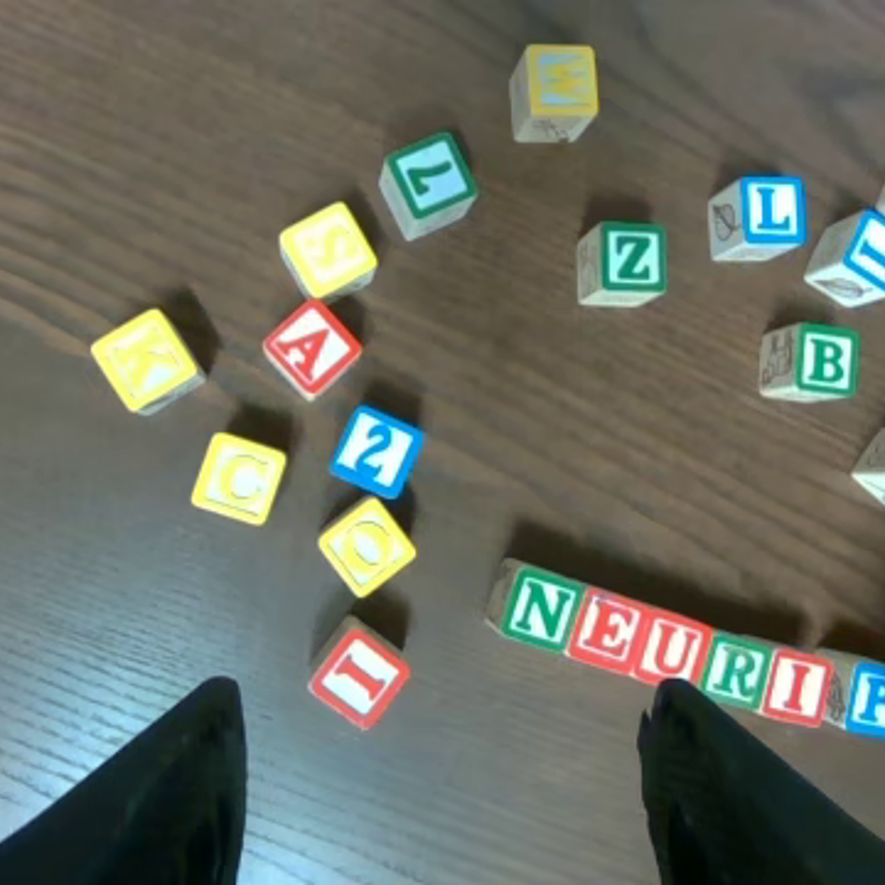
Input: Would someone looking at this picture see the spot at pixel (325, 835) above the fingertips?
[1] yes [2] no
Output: 2
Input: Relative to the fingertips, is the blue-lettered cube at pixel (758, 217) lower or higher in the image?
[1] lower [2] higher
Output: 2
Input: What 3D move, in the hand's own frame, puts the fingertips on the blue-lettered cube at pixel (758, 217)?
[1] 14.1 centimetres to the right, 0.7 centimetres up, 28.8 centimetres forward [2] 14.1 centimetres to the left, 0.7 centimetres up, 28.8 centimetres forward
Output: 1
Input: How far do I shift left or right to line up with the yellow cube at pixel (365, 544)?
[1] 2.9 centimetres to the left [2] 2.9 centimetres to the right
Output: 1
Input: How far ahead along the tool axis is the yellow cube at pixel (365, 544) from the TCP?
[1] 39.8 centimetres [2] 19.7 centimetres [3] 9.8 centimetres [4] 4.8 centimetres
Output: 2
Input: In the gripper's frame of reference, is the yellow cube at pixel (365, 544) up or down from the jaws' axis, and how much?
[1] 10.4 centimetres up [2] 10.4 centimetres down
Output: 2
